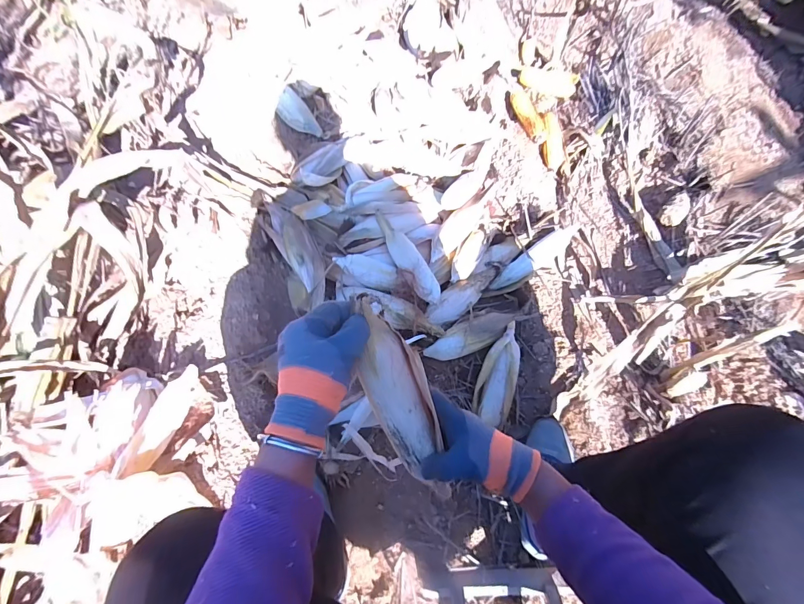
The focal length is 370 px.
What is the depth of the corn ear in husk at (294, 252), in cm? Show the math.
Edge pixels: (267, 203), (322, 285)
Real span ~ 21.9 cm
Span in the image = sqrt((322 - 267)**2 + (285 - 203)**2) = 99 px
Distance = focal length * real span / span in the image = 370 * 21.9 / 99 = 81.8 cm
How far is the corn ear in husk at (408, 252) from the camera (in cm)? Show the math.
Edge pixels: (376, 212), (437, 301)
Real span ~ 23.6 cm
Span in the image = sqrt((437 - 376)**2 + (301 - 212)**2) = 108 px
Distance = focal length * real span / span in the image = 370 * 23.6 / 108 = 80.9 cm
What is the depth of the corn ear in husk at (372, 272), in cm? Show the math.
Edge pixels: (335, 266), (403, 277)
Real span ~ 14.8 cm
Span in the image = sqrt((403 - 335)**2 + (277 - 266)**2) = 69 px
Distance = focal length * real span / span in the image = 370 * 14.8 / 69 = 79.4 cm
